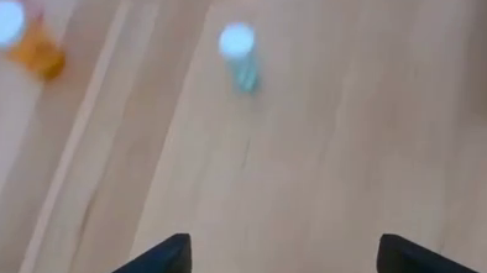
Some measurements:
If a card slides sideways across the lens and the cap at x=0, y=24 is still visible after the small pale greenish bottle at x=236, y=38 is hidden, which side did the card come from, right or left?
Answer:
right
Suppose an object were set at the exact midpoint of the small pale greenish bottle at x=236, y=38 and the cap at x=0, y=24. Would it show up left of the small pale greenish bottle at x=236, y=38 in the image?
Answer:
yes
